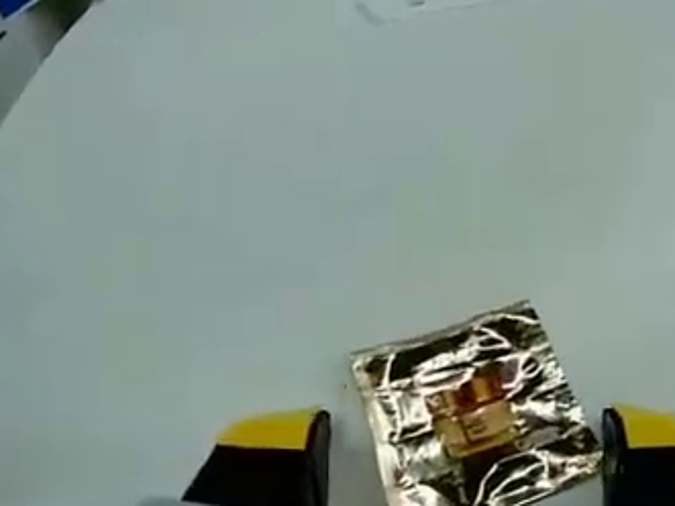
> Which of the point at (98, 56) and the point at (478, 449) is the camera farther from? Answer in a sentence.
The point at (98, 56) is more distant.
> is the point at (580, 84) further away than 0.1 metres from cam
yes
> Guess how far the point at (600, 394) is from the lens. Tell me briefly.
0.113 metres or so.
